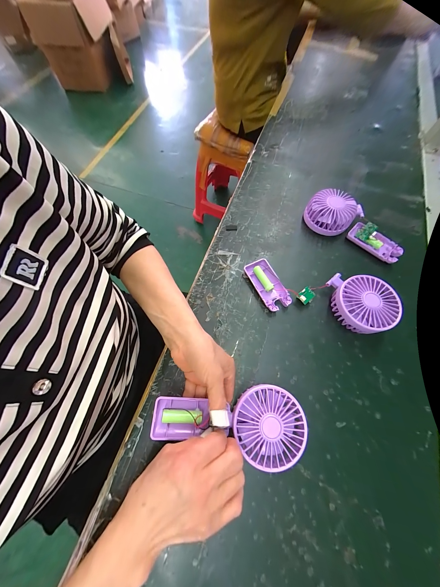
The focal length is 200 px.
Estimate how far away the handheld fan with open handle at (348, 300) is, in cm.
32.3
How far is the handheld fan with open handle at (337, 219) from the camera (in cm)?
37.6
